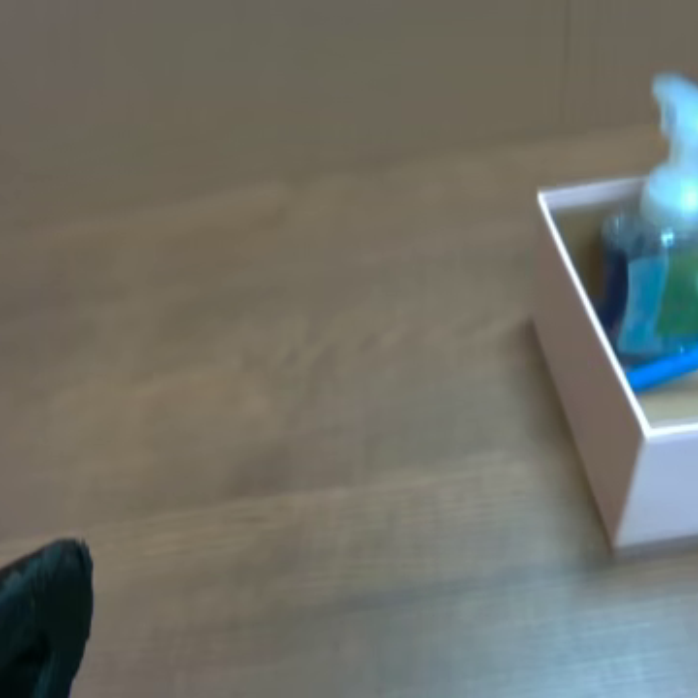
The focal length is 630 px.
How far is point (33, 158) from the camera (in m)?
0.591
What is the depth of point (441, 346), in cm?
45.1
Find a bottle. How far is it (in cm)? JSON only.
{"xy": [675, 239], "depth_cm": 33.9}
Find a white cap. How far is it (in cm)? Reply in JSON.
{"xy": [683, 194], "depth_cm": 32.8}
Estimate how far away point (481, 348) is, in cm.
44.4
